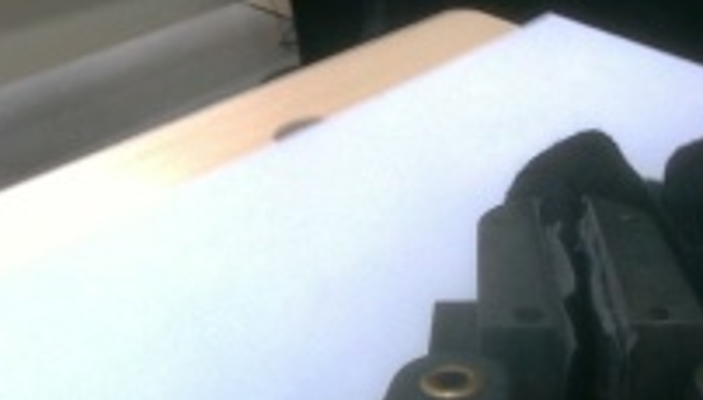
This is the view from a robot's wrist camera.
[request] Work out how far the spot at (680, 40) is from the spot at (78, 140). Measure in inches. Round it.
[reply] 53 inches.
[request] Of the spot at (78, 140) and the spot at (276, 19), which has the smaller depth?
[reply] The spot at (78, 140).
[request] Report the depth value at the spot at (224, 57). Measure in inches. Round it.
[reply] 85 inches.
